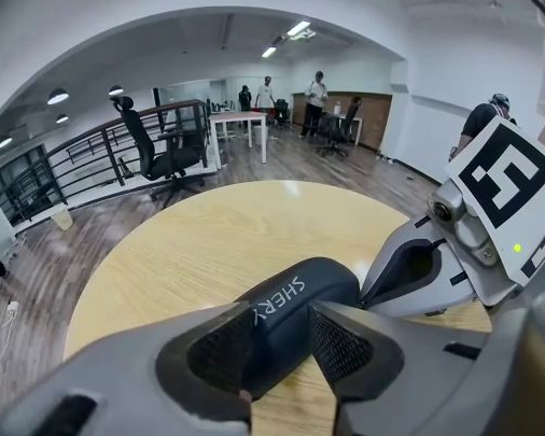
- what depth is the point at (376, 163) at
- 283.2 centimetres
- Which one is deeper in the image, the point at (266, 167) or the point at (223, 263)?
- the point at (266, 167)
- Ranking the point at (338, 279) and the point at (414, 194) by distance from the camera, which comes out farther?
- the point at (414, 194)
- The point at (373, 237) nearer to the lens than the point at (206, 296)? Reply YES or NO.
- NO
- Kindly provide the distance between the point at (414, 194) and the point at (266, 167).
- 226.5 centimetres
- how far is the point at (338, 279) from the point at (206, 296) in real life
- 13.7 centimetres
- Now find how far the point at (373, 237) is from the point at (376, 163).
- 342.1 centimetres
